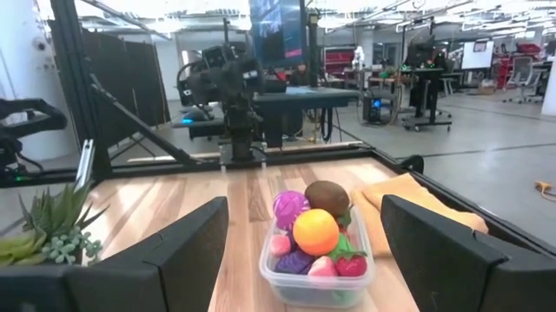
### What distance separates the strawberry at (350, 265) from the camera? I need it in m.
0.278

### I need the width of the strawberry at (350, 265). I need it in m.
0.031

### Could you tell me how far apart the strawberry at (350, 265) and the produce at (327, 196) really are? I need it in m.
0.110

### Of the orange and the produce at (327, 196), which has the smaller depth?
orange

